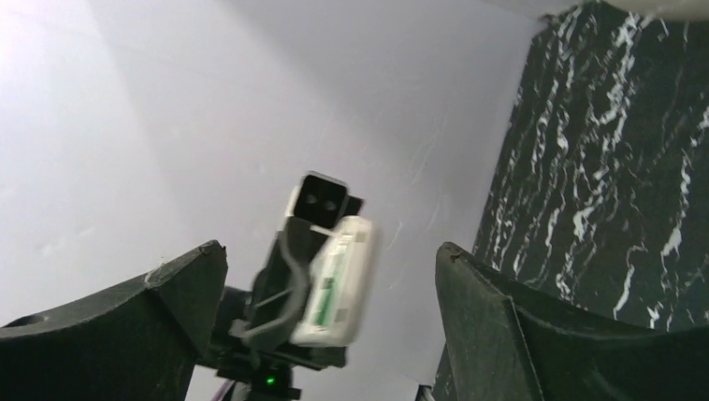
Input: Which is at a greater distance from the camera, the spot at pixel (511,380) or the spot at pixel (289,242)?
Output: spot at pixel (289,242)
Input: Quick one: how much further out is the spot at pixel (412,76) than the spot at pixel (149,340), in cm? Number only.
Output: 66.2
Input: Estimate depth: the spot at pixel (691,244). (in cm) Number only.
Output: 36.2
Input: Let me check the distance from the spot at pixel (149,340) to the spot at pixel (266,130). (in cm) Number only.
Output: 65.3
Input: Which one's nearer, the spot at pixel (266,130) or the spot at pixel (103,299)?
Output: spot at pixel (103,299)
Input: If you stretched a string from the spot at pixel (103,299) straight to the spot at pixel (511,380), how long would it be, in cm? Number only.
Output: 9.0
